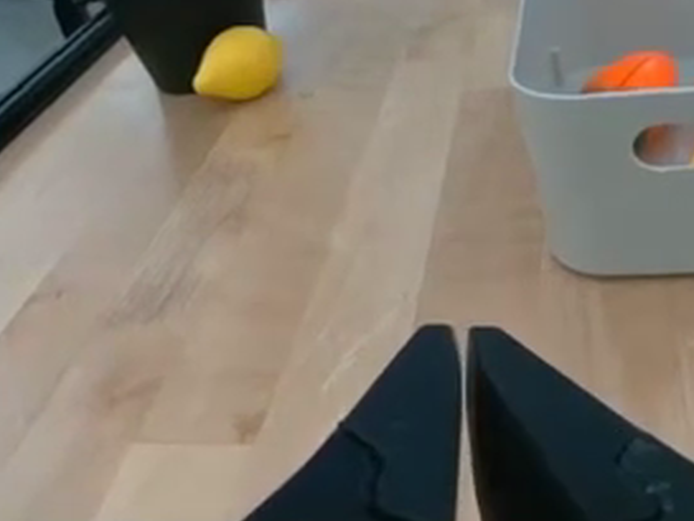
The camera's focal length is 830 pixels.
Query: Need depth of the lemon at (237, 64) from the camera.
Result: Depth: 49.9 cm.
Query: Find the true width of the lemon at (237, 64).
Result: Roughly 4.6 cm.
